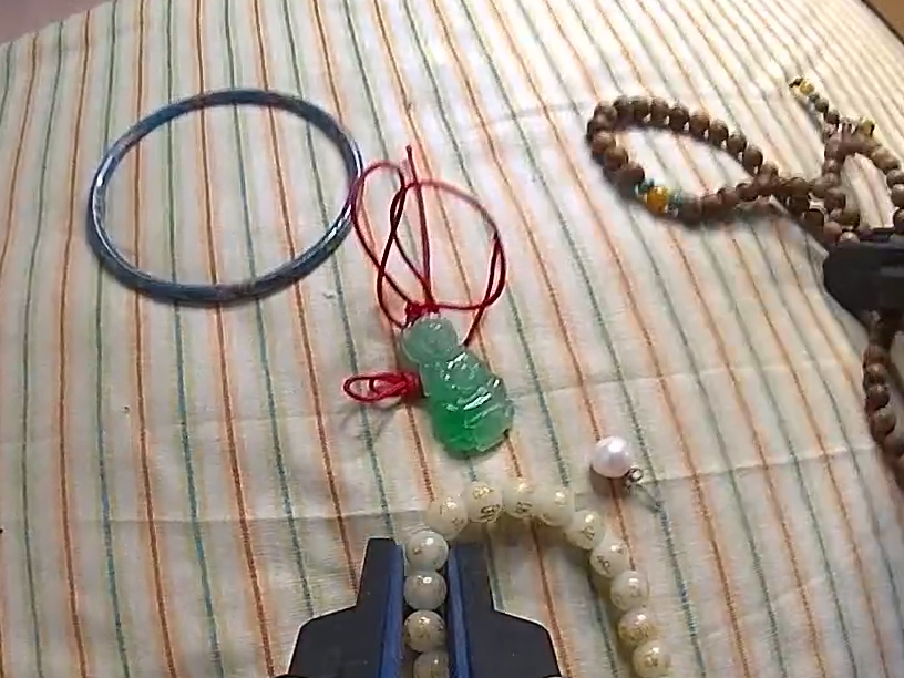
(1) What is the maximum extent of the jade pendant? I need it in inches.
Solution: approx. 1.2 in
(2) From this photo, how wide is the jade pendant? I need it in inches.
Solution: approx. 0.6 in
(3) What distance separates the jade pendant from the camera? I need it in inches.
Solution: approx. 5.5 in
